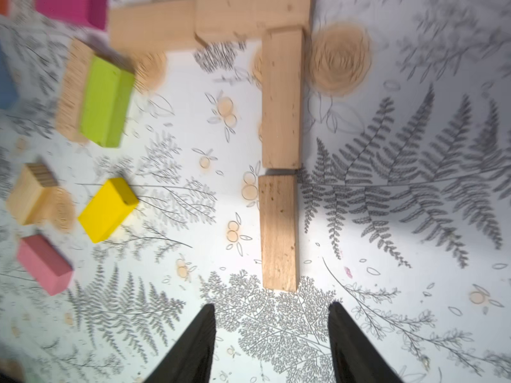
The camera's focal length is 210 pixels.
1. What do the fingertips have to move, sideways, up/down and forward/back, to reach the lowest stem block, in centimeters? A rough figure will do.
Right: 1 centimeter; up: 0 centimeters; forward: 6 centimeters.
